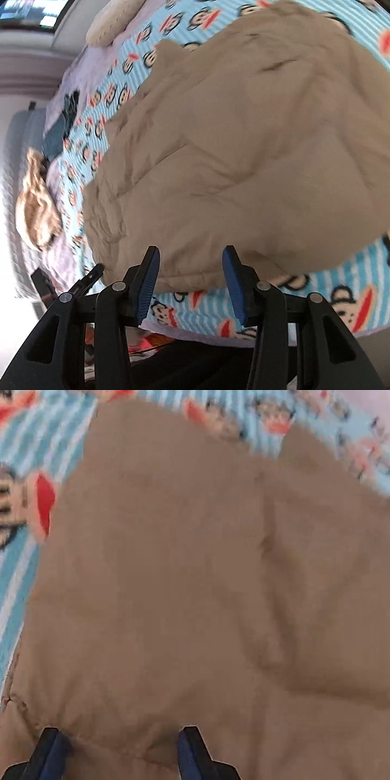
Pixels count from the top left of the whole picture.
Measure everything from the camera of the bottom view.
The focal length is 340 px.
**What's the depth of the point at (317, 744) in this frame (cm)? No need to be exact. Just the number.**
18

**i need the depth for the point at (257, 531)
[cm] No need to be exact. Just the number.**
24

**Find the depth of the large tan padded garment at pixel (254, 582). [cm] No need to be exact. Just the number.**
22

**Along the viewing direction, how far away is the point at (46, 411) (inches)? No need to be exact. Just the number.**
10

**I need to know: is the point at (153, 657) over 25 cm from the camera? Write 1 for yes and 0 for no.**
0

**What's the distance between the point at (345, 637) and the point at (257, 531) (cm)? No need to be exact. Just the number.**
9

